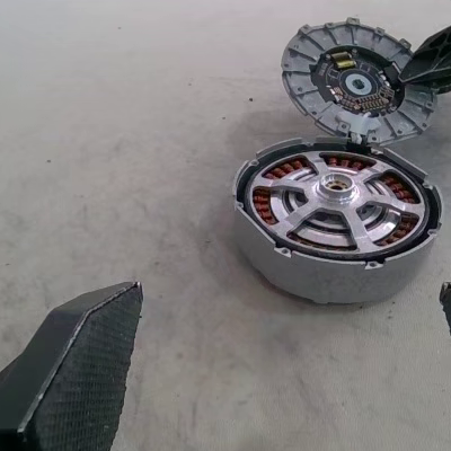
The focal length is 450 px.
### Hey, how wide's the round copper-wound motor housing at (338, 217)?
A: 0.017m
B: 0.030m
C: 0.053m
D: 0.094m
D

### how wide would u say the lid at (341, 65) is
A: 0.088m
B: 0.059m
A

### closer to camera: the round copper-wound motor housing at (338, 217) or the lid at (341, 65)?
A: the round copper-wound motor housing
B: the lid
A

